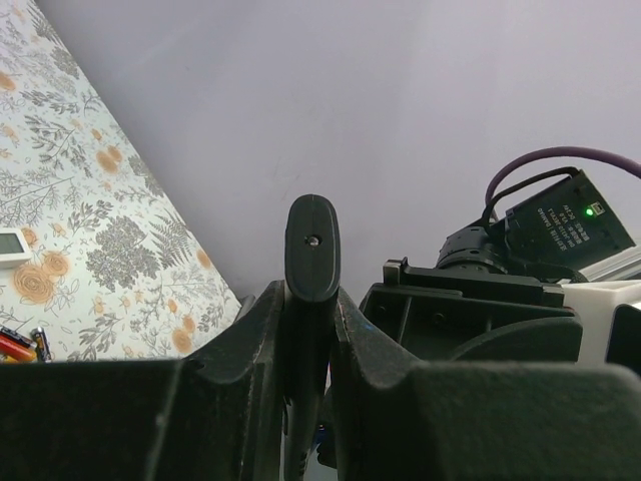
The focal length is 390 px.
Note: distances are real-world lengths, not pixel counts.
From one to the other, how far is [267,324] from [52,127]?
588 millimetres

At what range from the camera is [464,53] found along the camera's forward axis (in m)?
0.683

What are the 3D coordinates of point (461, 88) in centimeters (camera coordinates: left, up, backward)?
(-26.7, 27.9, -70.1)

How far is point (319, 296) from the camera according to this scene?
3.53 inches

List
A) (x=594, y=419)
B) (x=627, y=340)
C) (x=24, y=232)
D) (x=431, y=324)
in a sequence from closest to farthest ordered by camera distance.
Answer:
(x=594, y=419) → (x=627, y=340) → (x=431, y=324) → (x=24, y=232)

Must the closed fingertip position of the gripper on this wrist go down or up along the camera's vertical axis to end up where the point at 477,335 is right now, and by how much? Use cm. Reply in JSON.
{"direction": "down", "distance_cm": 2.6}

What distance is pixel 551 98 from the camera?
2.285 feet

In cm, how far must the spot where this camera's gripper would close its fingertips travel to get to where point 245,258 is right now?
68.8

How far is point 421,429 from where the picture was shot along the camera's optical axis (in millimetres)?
32

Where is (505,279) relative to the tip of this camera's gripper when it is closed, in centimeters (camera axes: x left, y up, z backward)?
(-10.1, 0.0, -5.3)

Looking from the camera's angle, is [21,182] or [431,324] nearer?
[431,324]

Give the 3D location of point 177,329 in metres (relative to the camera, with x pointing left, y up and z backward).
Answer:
(0.196, -0.124, -0.570)

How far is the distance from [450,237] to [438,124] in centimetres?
48.7

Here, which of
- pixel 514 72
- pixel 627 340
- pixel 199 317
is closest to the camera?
pixel 627 340

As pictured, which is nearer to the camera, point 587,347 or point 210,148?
point 587,347

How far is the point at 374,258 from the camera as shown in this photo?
80.7cm

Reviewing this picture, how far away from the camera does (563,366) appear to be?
1.32 inches

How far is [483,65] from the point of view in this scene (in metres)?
0.687

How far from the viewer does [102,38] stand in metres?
0.712

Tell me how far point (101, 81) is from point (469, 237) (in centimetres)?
74.4

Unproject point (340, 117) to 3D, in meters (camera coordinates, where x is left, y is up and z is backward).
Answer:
(-0.051, 0.235, -0.731)

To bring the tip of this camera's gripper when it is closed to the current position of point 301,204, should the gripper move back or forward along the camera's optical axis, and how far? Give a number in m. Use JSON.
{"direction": "back", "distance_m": 0.042}

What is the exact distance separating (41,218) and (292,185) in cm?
43.7

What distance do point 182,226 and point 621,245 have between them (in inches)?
26.23

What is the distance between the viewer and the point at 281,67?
0.711 metres

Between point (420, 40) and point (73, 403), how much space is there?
2.546ft
